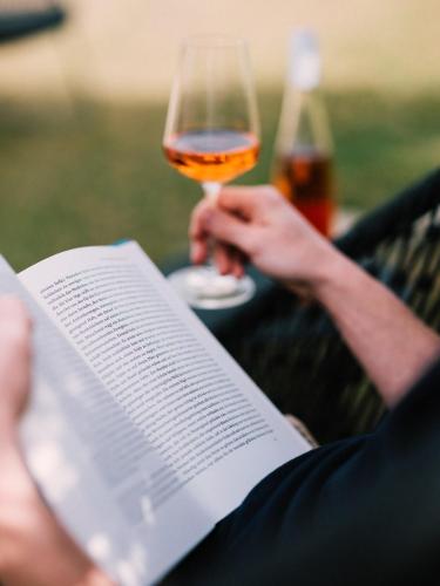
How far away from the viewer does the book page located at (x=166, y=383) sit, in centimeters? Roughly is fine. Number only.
82
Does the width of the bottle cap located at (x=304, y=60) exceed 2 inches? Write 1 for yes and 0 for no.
0
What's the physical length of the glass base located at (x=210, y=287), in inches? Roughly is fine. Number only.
3
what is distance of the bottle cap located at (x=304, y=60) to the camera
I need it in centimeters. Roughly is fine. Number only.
120
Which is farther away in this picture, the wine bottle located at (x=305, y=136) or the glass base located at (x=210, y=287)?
wine bottle
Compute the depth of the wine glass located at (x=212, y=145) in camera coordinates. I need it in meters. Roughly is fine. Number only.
1.06
